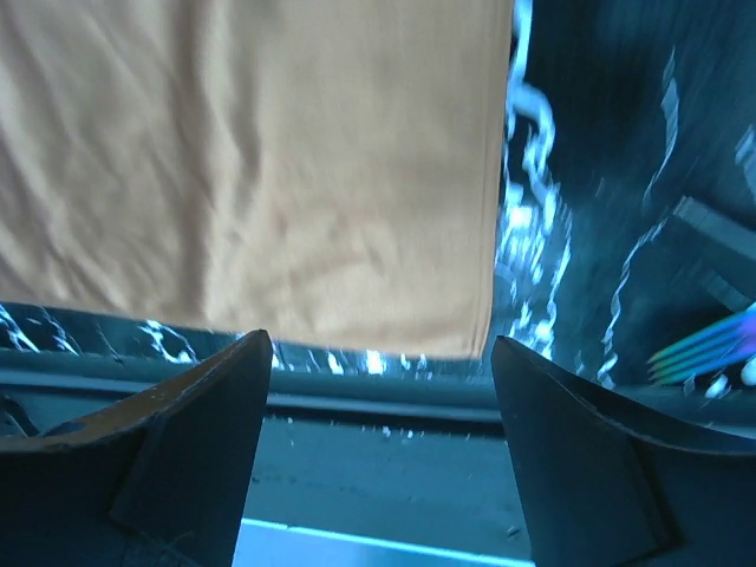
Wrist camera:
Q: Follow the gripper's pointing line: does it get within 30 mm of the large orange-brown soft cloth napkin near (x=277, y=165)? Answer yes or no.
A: No
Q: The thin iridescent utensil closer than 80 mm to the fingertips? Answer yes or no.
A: No
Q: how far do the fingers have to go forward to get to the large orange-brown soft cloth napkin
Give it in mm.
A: 93
